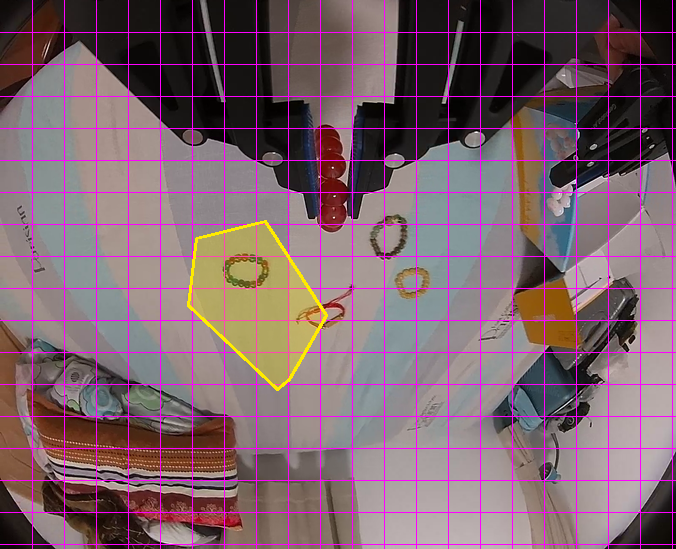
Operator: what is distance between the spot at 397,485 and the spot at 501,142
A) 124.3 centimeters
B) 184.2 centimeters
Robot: A
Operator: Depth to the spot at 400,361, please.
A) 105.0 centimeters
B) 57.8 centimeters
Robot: B
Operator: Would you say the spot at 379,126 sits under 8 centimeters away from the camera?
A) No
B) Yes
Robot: B
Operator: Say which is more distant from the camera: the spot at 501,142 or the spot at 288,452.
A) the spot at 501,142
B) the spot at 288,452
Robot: B
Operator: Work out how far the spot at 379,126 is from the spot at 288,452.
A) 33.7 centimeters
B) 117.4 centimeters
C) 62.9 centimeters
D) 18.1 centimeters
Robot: B
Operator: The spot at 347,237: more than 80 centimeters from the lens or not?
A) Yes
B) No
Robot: B
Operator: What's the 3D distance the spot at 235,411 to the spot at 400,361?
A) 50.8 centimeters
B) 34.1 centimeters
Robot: A
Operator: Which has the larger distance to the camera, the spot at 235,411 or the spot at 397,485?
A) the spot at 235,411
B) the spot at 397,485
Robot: B
